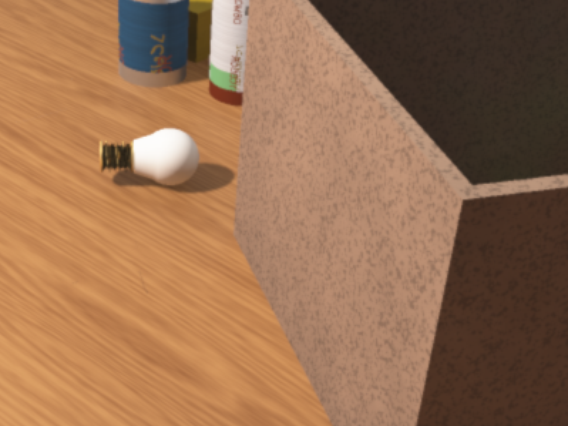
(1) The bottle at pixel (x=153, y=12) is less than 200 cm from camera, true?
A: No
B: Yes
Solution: B
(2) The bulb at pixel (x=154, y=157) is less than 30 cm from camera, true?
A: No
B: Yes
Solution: A
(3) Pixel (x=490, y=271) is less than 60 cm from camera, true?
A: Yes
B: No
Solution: A
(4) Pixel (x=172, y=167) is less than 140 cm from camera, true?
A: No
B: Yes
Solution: B
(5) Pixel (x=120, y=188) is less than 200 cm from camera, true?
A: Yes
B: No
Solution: A
